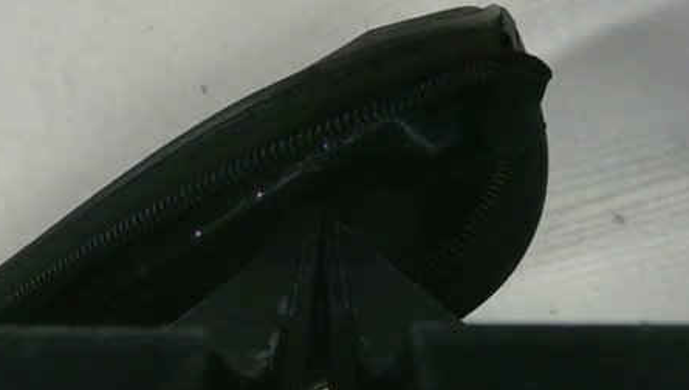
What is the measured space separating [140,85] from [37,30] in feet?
0.322

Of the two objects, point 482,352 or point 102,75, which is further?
point 102,75

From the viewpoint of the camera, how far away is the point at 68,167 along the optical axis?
0.467 m

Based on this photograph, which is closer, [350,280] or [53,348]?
[53,348]

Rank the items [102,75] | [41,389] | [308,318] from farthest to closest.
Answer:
[102,75] > [308,318] > [41,389]

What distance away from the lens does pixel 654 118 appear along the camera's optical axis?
277 millimetres

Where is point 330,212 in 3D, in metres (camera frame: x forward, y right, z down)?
(0.136, -0.003, 0.003)

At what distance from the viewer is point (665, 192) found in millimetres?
283

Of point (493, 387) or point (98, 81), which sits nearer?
point (493, 387)

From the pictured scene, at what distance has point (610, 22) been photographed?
274 mm

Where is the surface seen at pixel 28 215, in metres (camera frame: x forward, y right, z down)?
(0.503, -0.237, 0.015)

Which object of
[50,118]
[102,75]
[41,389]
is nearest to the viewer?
[41,389]

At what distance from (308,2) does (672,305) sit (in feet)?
0.726

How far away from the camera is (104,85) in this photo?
428 millimetres

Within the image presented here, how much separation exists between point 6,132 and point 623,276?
42.6 cm

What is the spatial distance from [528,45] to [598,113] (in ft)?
0.137

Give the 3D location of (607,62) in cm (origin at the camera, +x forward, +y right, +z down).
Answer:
(27.9, 11.1, -5.6)

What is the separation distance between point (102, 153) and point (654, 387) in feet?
1.474

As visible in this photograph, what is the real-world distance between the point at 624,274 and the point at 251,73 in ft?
0.701

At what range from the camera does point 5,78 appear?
1.559 feet

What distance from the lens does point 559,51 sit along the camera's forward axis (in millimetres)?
287

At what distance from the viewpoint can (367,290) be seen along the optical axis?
0.309ft

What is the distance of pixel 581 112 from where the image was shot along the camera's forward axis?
29.0 centimetres
